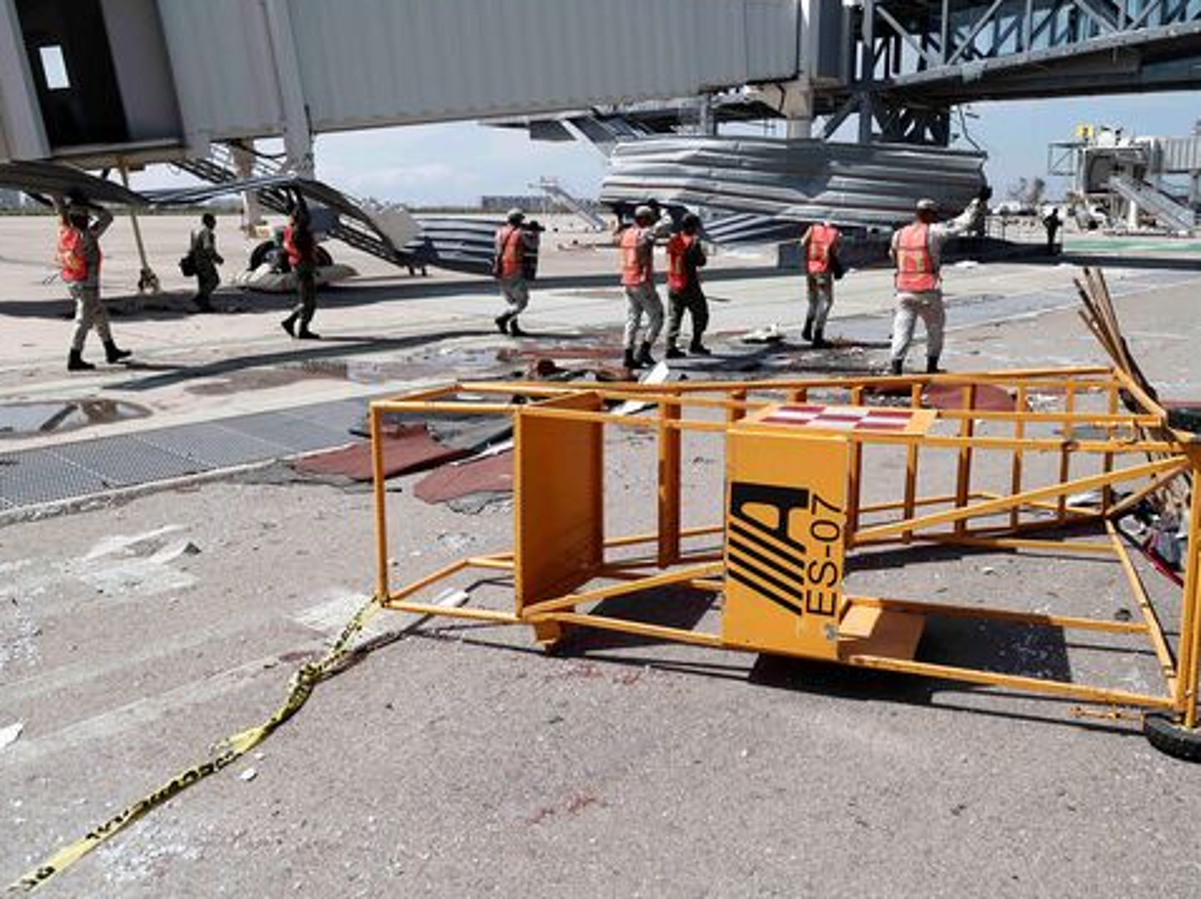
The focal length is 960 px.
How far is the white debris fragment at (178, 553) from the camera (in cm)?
525.8
